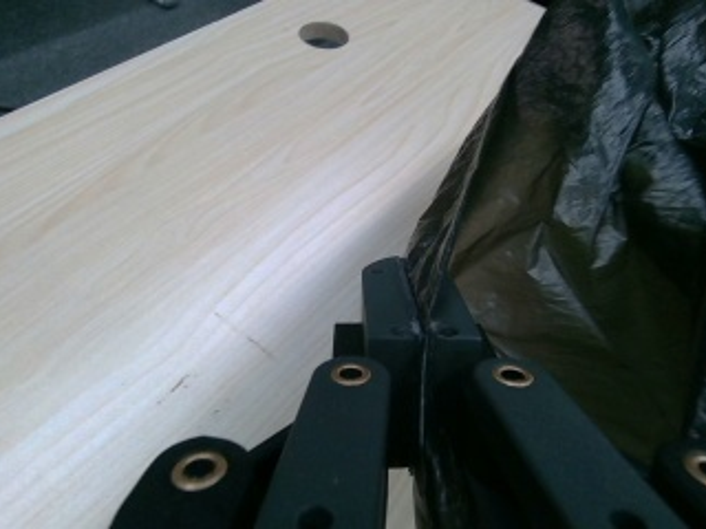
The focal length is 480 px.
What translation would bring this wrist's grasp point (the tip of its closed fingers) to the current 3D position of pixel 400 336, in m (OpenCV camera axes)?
(-0.004, 0.006, -0.032)

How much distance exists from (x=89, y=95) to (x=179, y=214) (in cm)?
15.0

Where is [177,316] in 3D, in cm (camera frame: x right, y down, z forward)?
(-10.2, 3.0, 27.9)

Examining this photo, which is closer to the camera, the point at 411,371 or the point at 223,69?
the point at 411,371

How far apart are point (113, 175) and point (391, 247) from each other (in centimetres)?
20.1

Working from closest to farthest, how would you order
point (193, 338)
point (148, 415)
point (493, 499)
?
point (493, 499), point (148, 415), point (193, 338)

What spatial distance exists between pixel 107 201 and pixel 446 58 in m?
0.339

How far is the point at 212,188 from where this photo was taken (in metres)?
0.338

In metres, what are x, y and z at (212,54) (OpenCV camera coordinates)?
(-0.126, -0.190, 0.429)

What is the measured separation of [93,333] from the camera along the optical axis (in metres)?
0.267

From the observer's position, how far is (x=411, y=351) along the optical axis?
80 mm

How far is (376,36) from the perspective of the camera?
478 millimetres

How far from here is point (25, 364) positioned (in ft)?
0.831

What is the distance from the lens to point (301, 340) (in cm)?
28.0

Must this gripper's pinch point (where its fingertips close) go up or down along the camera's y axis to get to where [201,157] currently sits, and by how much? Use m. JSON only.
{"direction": "up", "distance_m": 0.086}

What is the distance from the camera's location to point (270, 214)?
0.330 metres

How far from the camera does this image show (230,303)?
288 millimetres

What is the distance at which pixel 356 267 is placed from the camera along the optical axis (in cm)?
31.4

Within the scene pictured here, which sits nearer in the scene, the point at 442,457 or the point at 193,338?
the point at 442,457

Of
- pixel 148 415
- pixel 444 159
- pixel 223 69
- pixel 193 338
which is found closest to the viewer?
pixel 148 415

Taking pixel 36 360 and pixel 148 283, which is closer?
pixel 36 360

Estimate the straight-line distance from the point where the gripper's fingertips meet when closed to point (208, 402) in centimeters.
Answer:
18.0

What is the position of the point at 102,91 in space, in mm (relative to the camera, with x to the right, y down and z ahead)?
(-202, -140, 384)

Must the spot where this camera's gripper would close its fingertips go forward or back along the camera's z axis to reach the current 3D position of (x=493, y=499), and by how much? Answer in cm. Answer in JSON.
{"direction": "back", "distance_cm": 4.7}

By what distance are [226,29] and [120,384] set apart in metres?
0.351

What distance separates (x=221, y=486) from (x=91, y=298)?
0.264 m

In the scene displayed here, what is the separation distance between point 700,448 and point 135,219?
32.3cm
